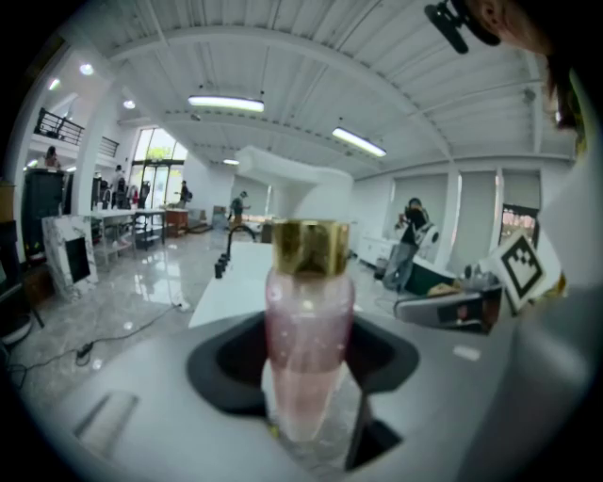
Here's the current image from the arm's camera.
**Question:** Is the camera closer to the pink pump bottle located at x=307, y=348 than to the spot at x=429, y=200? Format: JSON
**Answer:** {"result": true}

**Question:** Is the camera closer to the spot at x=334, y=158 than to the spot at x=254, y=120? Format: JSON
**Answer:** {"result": false}

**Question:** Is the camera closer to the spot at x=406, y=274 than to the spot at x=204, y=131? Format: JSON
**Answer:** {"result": true}

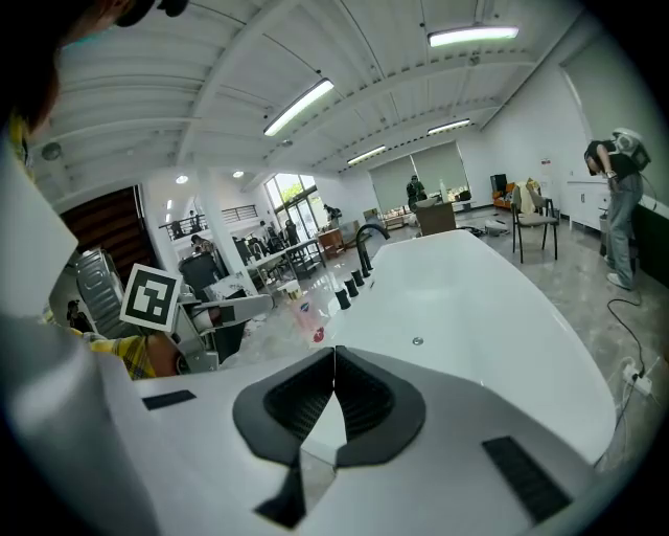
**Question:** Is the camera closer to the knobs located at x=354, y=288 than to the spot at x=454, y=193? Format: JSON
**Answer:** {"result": true}

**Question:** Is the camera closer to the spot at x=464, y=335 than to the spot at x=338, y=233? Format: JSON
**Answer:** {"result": true}

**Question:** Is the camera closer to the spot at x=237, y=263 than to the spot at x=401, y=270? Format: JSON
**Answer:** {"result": false}

